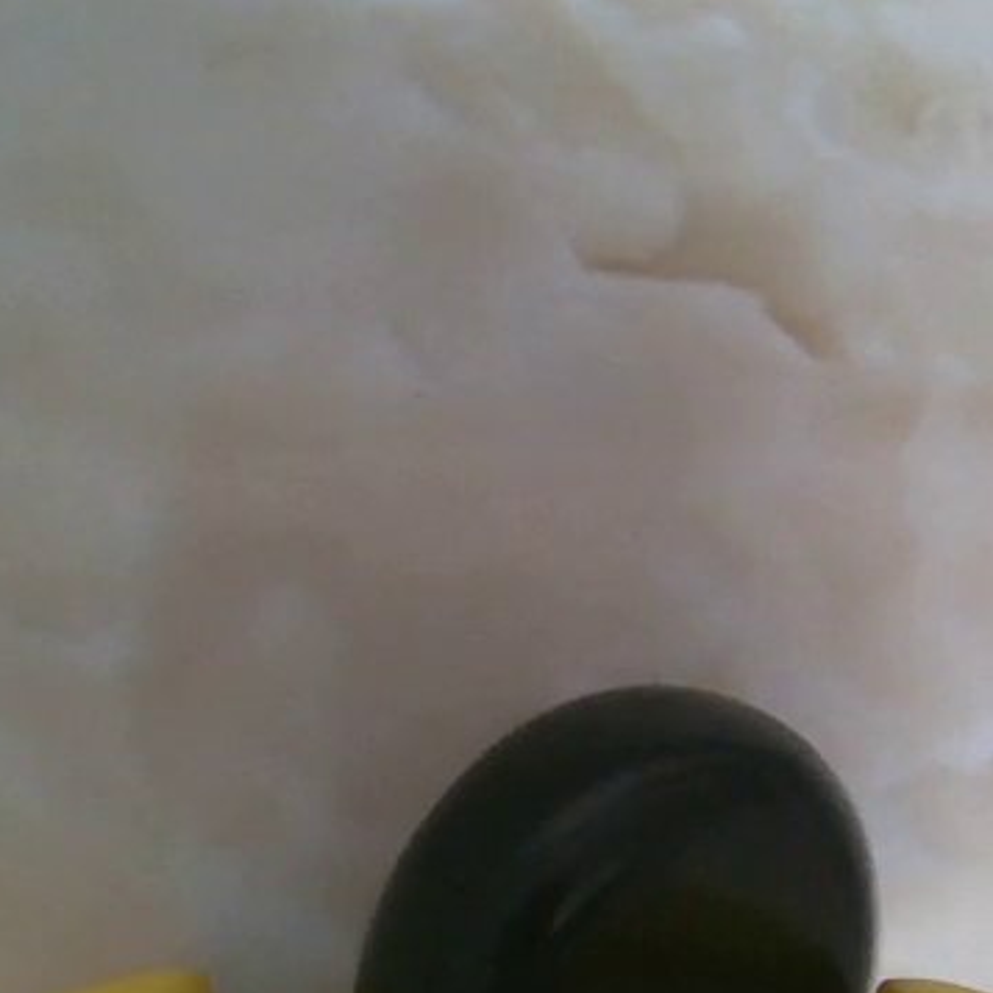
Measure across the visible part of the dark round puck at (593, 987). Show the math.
Actual span ≈ 4.4 cm
Edges: (354, 987), (866, 987)
Span in the image = 866 - 354 = 512 px
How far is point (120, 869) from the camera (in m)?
0.09
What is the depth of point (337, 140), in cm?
9.7
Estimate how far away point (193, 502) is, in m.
0.09
